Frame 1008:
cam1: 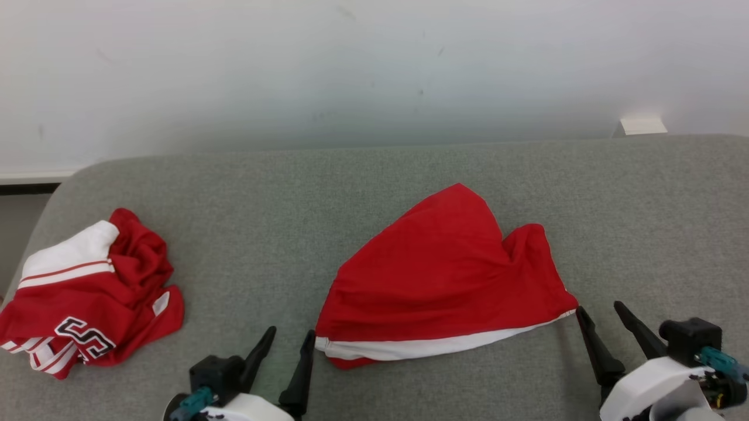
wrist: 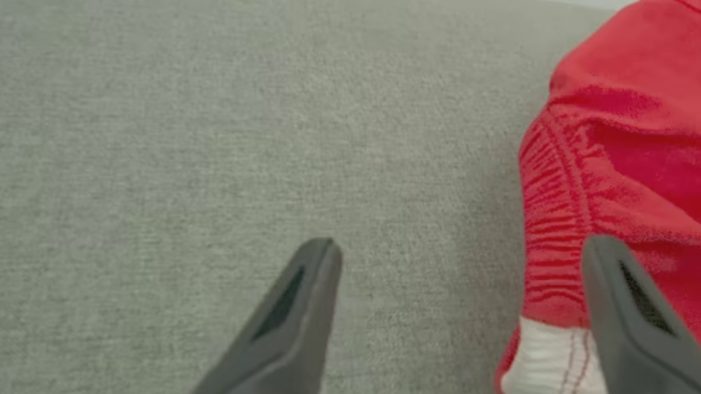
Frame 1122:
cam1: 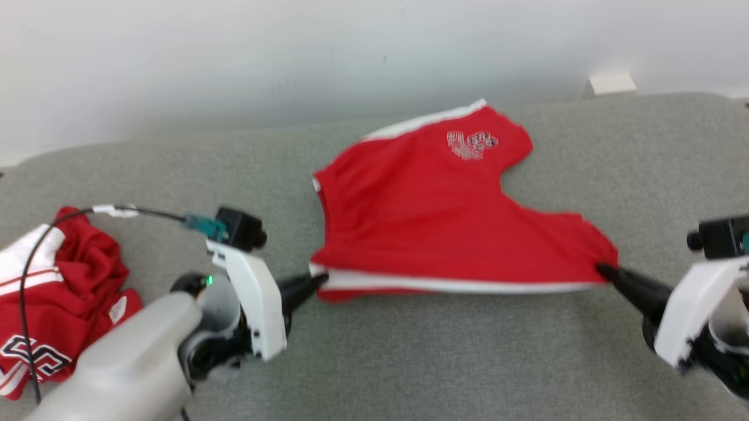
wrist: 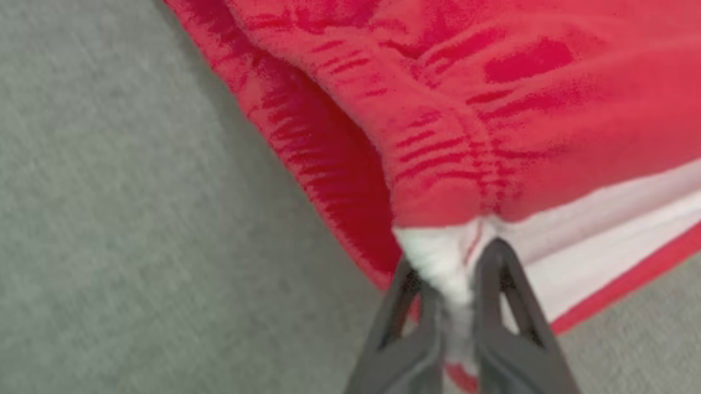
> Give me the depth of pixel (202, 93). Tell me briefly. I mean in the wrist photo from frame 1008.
It's roughly 21.4 centimeters from the lens.
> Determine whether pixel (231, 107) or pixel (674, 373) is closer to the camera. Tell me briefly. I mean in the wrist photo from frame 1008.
It's pixel (674, 373).
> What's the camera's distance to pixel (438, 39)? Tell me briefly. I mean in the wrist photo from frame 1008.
It's about 27.5 centimeters away.
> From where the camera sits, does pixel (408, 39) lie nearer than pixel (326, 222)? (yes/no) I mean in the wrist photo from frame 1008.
No
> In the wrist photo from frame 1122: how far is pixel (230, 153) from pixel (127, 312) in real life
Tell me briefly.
That's roughly 4.2 centimeters.
